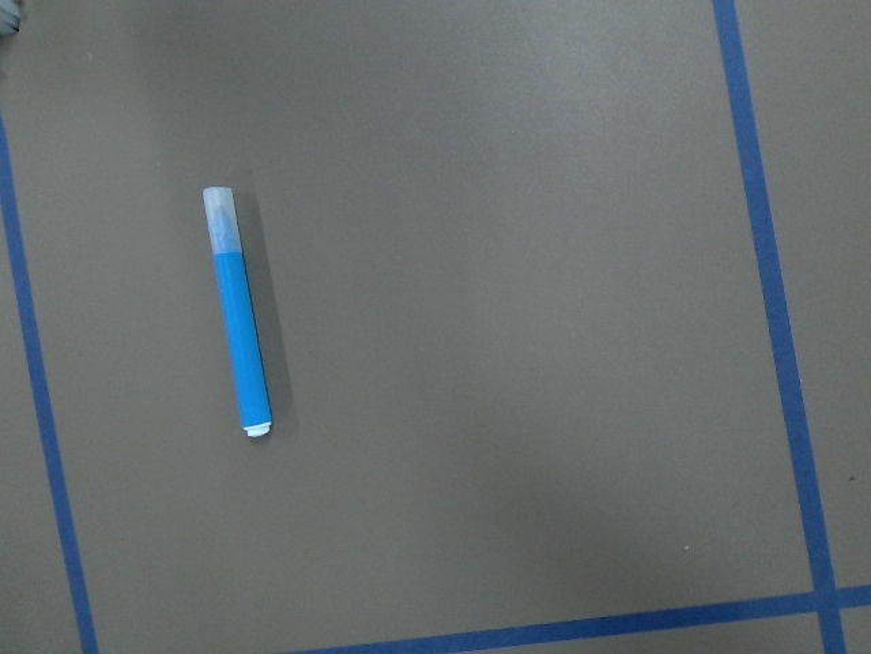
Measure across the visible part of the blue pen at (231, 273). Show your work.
True size ≈ 13.3 cm
Edge pixels: (217, 187), (258, 434)
Size in pixels = √((258 − 217)² + (434 − 187)²) = 250 px
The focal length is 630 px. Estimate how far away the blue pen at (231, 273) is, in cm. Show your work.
Distance = focal length × true size / size in pixels = 630 × 13.3 / 250 = 33.5 cm
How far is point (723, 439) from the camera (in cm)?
31.0
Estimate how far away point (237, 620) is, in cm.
34.6
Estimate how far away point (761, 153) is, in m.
0.306
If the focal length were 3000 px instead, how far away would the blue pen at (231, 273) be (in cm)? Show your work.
Distance = focal length × true size / size in pixels = 3000 × 13.3 / 250 = 159.6 cm
